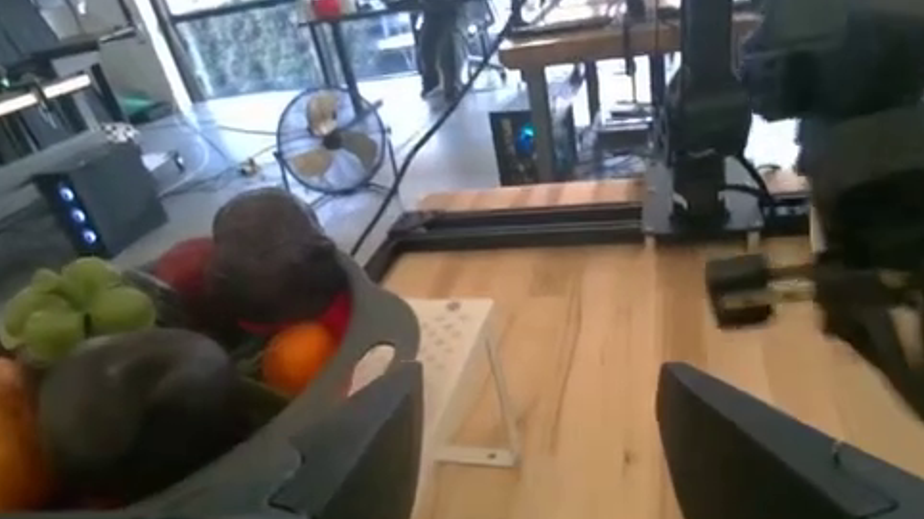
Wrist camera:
Give me the side offset to the small orange fruit, measured from the fingertips.
8.7 centimeters to the left
How far in front of the tool tip does the small orange fruit sit along the approach axis, ignoring sideways offset?
12.6 centimeters
